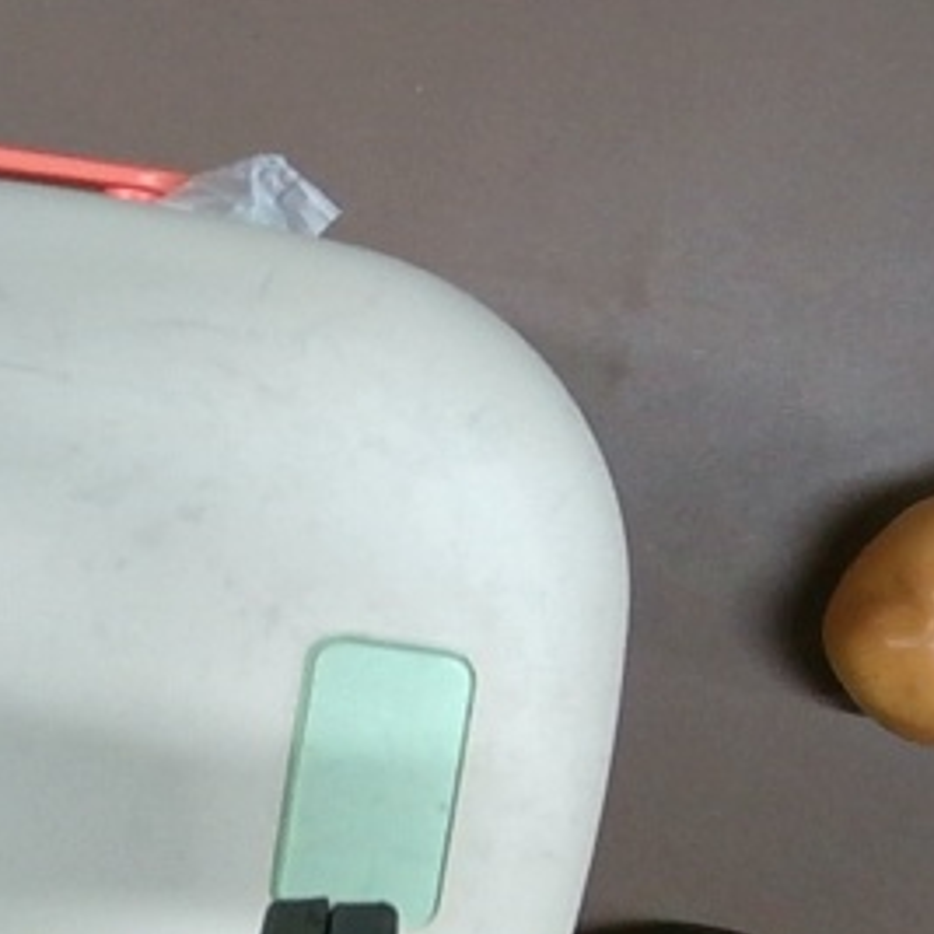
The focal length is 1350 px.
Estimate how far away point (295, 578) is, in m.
0.200
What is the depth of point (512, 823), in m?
0.209
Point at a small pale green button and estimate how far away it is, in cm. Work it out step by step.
Position in the image: (386, 708)
Edge pixels: (293, 766), (455, 793)
Apparent size = √((455 - 293)² + (793 - 766)²) = 164 px
True size ≈ 2.5 cm
Distance = focal length × true size / apparent size = 1350 × 2.5 / 164 = 20.6 cm
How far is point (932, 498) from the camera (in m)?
0.362
